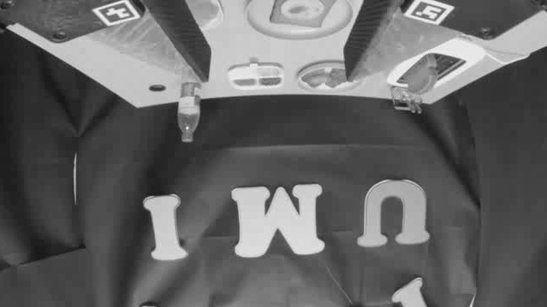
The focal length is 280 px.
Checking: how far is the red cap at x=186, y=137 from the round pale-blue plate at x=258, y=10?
~429 millimeters
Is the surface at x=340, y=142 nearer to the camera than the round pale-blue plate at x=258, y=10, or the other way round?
the round pale-blue plate at x=258, y=10
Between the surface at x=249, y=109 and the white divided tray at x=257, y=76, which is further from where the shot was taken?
the surface at x=249, y=109
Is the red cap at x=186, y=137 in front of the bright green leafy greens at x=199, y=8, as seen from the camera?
no
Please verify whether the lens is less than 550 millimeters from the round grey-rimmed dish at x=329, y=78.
no
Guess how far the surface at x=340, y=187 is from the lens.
~1037 millimeters
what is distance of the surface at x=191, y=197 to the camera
~1042 millimeters
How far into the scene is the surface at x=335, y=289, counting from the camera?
~964 millimeters
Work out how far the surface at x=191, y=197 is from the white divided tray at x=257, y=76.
~591 millimeters
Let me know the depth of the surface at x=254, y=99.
~1093 millimeters
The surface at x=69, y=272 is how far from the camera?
~794 millimeters
